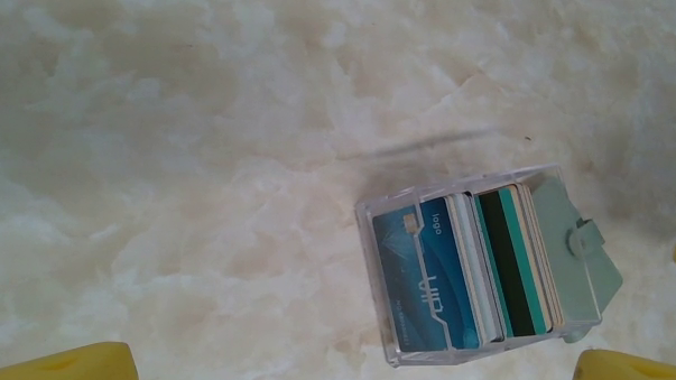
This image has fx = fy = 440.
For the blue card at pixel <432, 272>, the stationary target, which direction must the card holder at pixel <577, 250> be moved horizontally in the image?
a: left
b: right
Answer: a
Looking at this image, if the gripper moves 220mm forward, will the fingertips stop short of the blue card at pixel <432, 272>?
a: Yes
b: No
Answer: b
